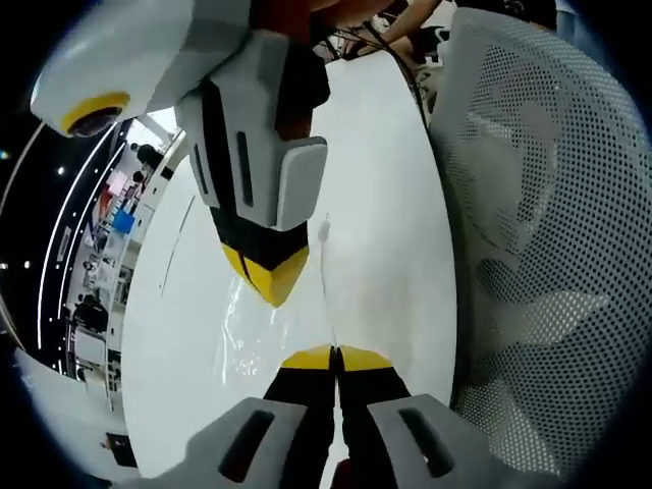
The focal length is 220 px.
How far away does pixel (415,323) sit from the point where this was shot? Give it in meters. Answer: 0.158 meters
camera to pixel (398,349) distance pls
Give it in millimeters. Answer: 155 millimeters
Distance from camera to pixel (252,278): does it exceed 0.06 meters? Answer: yes
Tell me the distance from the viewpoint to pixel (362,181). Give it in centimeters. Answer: 24.4 centimeters
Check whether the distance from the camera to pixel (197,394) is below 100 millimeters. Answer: no
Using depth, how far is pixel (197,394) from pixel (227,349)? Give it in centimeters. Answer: 12.8 centimeters
